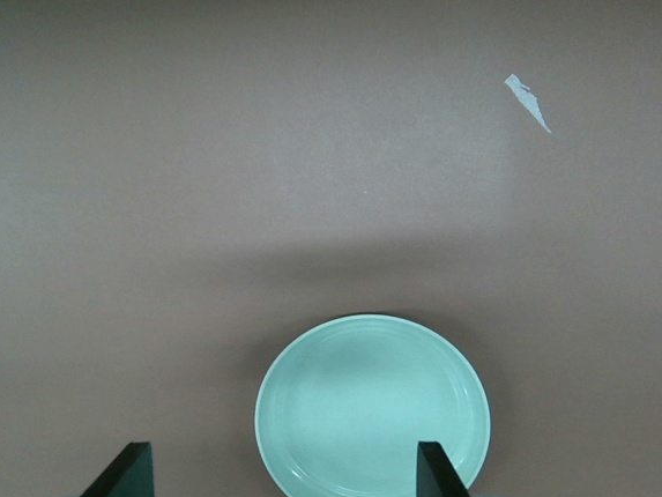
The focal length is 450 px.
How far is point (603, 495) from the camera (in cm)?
39.2
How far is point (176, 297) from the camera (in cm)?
40.2
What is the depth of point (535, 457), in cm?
39.3
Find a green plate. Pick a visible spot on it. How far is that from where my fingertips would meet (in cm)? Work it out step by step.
Where the fingertips would meet: at (286, 451), depth ≈ 16.4 cm
Green plate: at (369, 386), depth ≈ 39.3 cm
Forward = object depth - fingertip depth = 39.3 - 16.4 = 22.9 cm
Right of the fingertips ≈ 5.8 cm
Down from the fingertips ≈ 2.9 cm
Straight-line distance = √(forward² + right² + down²) = √(22.9² + 5.8² + 2.9²) = 23.8 cm
